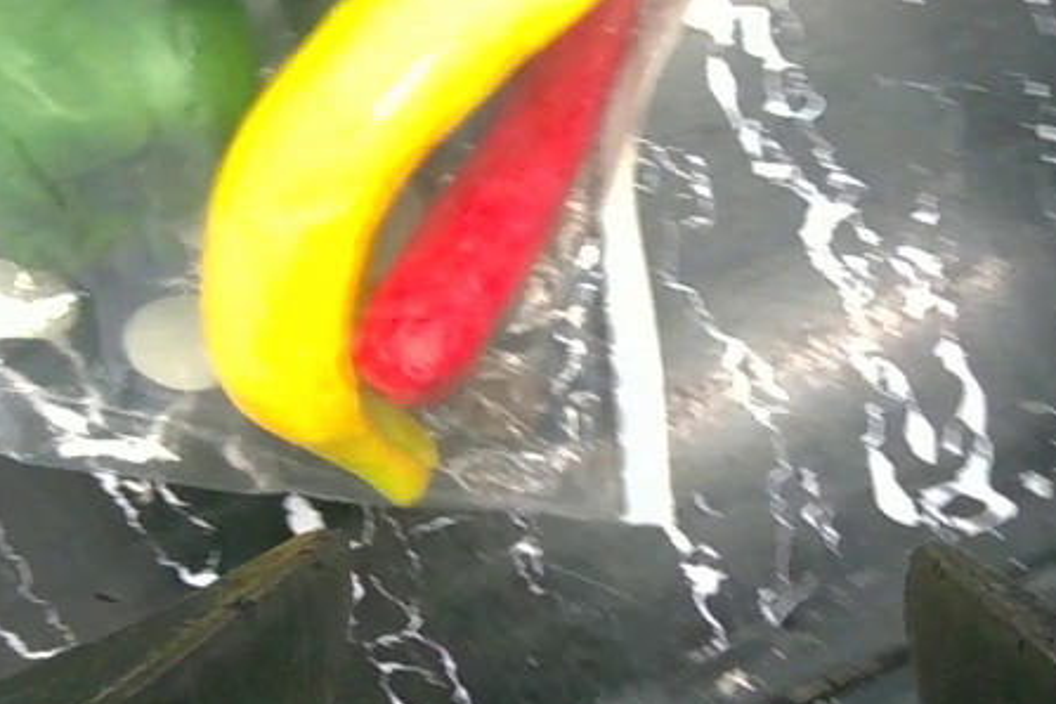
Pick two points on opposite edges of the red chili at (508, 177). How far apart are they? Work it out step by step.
Actual size ≈ 2.6 cm
Endpoints: (471, 154), (561, 211)
Apparent size = √((561 - 471)² + (211 - 154)²) = 107 px
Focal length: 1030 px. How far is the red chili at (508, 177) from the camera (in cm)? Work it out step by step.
Distance from the camera = focal length · actual size / apparent size = 1030 · 2.6 / 107 = 25.0 cm
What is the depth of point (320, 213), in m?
0.210
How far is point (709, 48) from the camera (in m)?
0.282
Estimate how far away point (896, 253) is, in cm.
30.0
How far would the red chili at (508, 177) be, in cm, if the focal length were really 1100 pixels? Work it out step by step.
Distance from the camera = focal length · actual size / apparent size = 1100 · 2.6 / 107 = 26.7 cm
